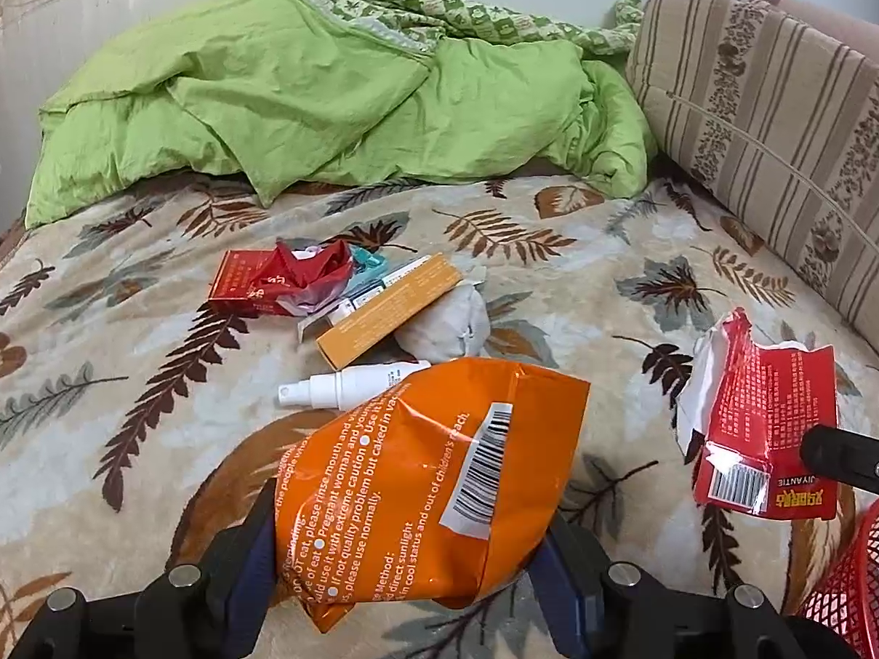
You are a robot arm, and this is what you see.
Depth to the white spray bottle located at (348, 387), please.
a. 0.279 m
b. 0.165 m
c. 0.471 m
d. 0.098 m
a.

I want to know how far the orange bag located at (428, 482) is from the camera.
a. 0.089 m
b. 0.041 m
a.

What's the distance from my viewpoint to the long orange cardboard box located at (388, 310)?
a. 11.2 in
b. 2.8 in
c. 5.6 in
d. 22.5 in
a.

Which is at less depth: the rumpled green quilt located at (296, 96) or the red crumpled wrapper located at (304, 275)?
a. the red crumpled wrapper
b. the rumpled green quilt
a.

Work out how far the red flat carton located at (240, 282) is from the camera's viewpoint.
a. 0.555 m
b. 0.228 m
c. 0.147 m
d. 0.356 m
d.

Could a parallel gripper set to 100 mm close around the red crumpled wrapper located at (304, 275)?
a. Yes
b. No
a.

